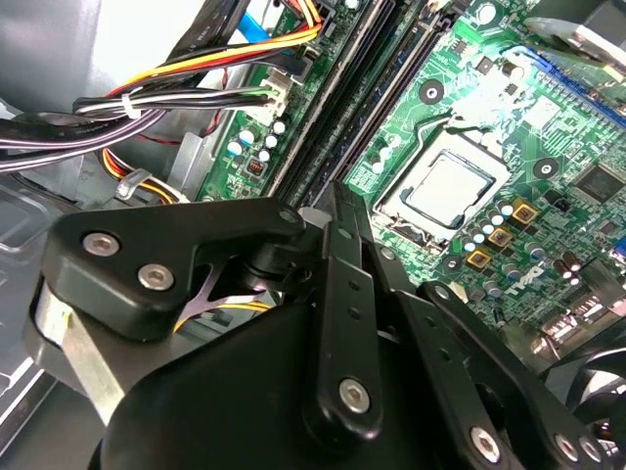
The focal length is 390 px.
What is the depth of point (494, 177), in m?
0.20
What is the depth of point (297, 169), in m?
0.21
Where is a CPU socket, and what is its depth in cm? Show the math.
Position in the image: (448, 180)
Edges: (396, 232), (481, 147)
Size in pixels = √((481 − 396)² + (232 − 147)²) = 120 px
Actual size ≈ 6.6 cm
Distance = focal length × actual size / size in pixels = 390 × 6.6 / 120 = 21.4 cm
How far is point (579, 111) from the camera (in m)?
0.19
